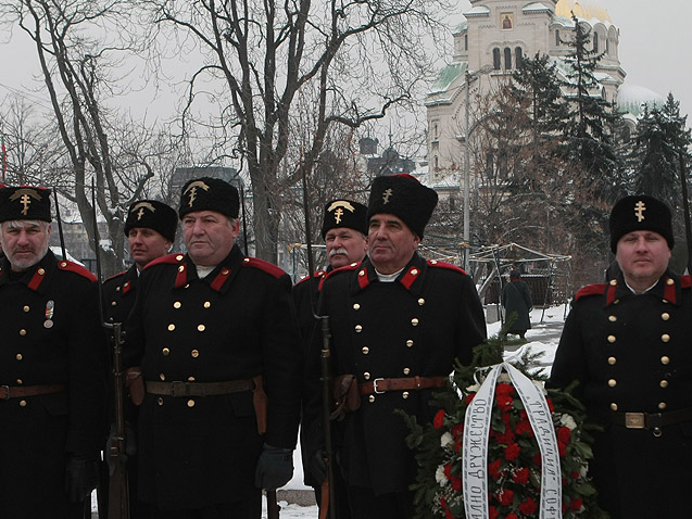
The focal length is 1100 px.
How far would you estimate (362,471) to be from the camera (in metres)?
4.49

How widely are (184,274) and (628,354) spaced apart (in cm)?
190

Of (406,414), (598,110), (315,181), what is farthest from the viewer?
(598,110)

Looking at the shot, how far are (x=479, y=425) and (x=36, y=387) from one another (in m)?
1.94

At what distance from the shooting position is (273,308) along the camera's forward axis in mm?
4717

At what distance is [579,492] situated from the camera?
13.3 feet

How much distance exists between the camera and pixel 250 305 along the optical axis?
4.71m

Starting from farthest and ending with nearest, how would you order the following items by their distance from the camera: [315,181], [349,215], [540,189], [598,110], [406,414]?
[598,110] → [540,189] → [315,181] → [349,215] → [406,414]

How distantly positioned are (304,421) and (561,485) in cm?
125

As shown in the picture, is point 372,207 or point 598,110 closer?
point 372,207

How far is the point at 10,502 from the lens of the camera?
4589 millimetres

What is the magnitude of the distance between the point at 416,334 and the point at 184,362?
983 mm

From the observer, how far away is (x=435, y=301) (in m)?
4.60

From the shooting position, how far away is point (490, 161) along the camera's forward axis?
38857 mm

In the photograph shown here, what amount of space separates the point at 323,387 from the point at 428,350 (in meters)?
0.46

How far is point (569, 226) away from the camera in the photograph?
42270 millimetres

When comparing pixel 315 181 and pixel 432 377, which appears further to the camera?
pixel 315 181

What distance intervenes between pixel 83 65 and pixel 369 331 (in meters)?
26.1

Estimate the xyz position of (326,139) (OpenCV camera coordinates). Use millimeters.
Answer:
(-496, -3037, 27939)

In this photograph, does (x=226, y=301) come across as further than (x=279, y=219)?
No

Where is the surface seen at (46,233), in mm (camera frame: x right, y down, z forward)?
(-1360, -116, 4985)

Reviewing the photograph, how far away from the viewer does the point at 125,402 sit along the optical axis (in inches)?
193

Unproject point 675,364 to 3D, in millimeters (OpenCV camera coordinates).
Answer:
(1228, 391, 4134)
